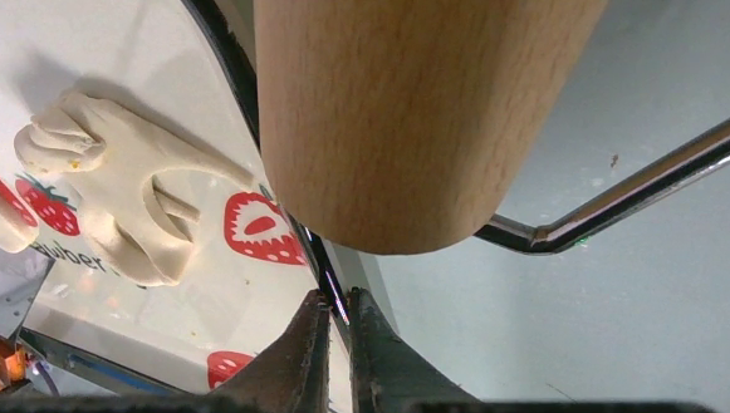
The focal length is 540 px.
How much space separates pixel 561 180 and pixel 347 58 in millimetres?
60

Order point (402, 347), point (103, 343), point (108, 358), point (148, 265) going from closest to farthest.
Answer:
1. point (402, 347)
2. point (148, 265)
3. point (103, 343)
4. point (108, 358)

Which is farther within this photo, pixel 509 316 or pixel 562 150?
pixel 509 316

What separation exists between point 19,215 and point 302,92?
232 millimetres

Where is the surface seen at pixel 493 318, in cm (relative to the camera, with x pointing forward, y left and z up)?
(14.9, -3.5, -3.1)

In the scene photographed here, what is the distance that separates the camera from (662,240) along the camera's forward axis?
4.18 inches

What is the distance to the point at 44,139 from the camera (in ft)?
0.48

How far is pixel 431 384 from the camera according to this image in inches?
3.20

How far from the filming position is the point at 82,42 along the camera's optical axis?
13.0cm

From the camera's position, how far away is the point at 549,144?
0.10m

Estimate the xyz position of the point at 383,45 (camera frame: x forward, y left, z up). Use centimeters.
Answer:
(6.0, -0.2, 1.7)

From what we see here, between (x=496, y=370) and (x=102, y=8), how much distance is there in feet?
0.48

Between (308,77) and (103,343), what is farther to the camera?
(103,343)

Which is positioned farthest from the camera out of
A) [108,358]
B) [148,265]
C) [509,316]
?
[108,358]

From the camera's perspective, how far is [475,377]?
0.18 meters

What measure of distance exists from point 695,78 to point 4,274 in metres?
0.35

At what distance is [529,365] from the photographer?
0.521 feet

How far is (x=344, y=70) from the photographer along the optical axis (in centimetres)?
6.3

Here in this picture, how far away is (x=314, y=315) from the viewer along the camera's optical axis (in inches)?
4.54

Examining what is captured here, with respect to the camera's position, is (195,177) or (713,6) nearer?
(713,6)

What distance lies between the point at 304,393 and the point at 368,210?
28mm

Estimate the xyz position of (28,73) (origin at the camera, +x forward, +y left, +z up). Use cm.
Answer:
(15.1, 9.6, 3.8)

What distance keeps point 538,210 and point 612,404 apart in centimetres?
8.2
